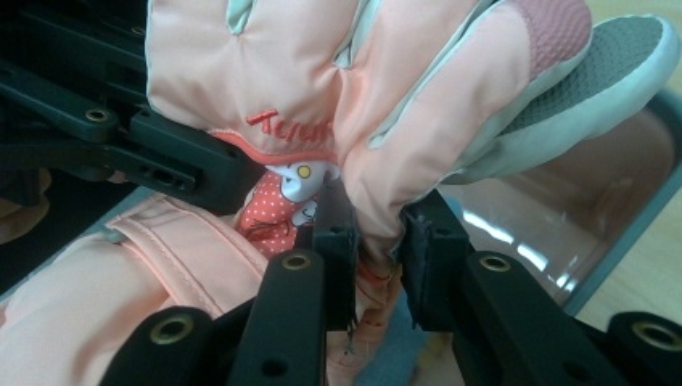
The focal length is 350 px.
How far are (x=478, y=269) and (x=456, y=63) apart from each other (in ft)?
0.13

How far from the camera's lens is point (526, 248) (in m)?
0.21

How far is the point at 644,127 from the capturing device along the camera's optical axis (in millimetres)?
158

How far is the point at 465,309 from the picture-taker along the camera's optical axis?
7.2cm

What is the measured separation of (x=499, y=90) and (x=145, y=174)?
98mm

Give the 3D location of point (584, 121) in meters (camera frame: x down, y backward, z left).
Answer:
(-0.016, -0.076, -0.053)

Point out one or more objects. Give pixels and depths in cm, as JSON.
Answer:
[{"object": "glove", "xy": [306, 65], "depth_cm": 8.4}]

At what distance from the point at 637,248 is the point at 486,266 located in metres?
0.19

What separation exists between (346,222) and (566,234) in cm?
18.9

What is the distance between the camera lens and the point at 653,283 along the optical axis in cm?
18.7

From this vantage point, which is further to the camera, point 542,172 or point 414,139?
point 542,172

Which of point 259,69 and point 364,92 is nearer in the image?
point 364,92

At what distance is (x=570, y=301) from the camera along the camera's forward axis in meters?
0.12

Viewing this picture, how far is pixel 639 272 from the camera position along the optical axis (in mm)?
192

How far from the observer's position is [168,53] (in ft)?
0.35

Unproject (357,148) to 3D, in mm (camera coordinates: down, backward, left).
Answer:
(-11, -86, -4)

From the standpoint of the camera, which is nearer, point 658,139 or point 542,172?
point 658,139

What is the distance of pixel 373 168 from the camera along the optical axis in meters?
0.08
